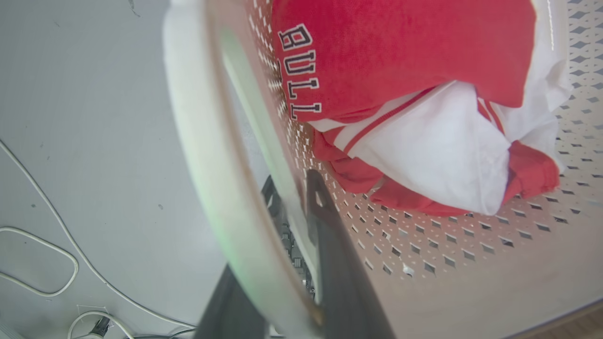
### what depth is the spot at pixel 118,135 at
Approximately 462 mm.

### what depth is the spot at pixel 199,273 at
Approximately 510 mm.

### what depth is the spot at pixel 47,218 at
Approximately 462 mm.

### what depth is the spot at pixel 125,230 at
Approximately 488 mm.

